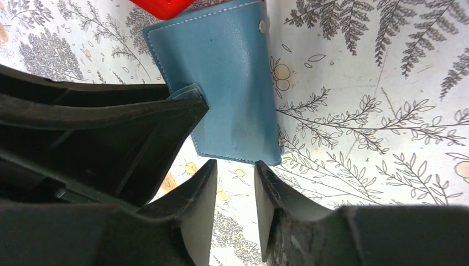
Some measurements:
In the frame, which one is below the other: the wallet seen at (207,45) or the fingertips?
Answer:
the fingertips
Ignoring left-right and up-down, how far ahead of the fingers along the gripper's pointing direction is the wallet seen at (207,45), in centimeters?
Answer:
approximately 4.7cm
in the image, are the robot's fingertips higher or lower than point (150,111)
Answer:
lower
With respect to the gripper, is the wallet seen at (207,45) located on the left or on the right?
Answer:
left
